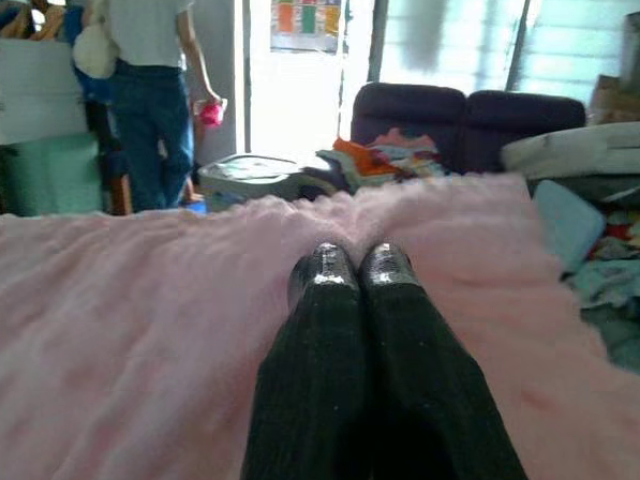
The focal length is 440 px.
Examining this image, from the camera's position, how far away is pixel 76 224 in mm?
260

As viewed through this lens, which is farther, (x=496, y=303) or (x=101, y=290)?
(x=101, y=290)

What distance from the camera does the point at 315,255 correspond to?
93 mm

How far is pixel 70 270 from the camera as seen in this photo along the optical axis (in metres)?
0.213

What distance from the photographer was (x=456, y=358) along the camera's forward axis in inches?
2.48

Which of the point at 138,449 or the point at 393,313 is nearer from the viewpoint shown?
the point at 393,313

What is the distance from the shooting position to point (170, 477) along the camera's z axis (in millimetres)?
91

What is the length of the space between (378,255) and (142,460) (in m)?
0.069

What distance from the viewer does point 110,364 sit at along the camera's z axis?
0.140m

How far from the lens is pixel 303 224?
4.73 inches

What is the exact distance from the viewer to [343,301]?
69mm

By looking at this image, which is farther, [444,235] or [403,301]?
[444,235]

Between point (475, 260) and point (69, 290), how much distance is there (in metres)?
0.176

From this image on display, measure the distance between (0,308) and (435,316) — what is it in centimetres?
19.8

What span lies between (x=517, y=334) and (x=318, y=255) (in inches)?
2.53

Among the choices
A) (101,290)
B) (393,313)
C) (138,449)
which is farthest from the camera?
(101,290)

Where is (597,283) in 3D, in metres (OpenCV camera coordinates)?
(0.675, 0.106, 1.058)

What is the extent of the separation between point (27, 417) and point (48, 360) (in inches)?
0.90

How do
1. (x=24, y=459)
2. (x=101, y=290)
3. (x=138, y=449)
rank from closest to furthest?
(x=138, y=449) < (x=24, y=459) < (x=101, y=290)

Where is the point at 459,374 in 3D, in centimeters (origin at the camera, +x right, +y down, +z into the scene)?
(2.0, 1.9, 6.1)

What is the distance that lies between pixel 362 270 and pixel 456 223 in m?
0.061

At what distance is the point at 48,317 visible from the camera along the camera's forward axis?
0.583ft

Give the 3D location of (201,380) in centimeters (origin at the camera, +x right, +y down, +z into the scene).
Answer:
(-2.8, 3.3, 10.2)
